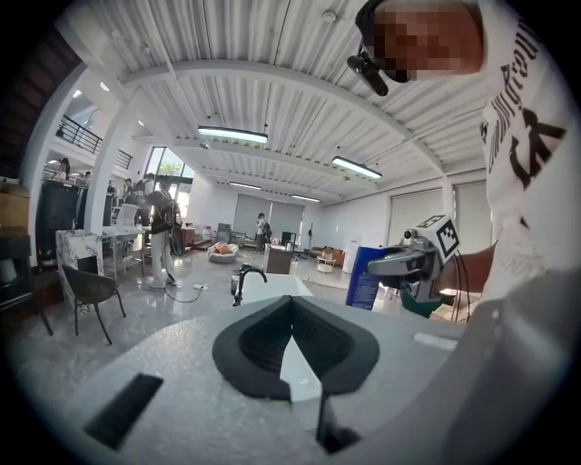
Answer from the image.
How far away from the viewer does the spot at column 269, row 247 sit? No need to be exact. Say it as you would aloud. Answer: ten feet
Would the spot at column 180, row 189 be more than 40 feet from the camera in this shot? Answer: no
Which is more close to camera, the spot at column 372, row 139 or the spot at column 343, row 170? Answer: the spot at column 372, row 139
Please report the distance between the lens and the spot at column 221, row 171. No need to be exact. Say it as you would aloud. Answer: fifteen feet
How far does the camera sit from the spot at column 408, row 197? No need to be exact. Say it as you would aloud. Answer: ten feet
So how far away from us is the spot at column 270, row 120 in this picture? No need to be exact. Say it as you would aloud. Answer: six feet
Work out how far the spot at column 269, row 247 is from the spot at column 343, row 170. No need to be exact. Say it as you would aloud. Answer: nine feet
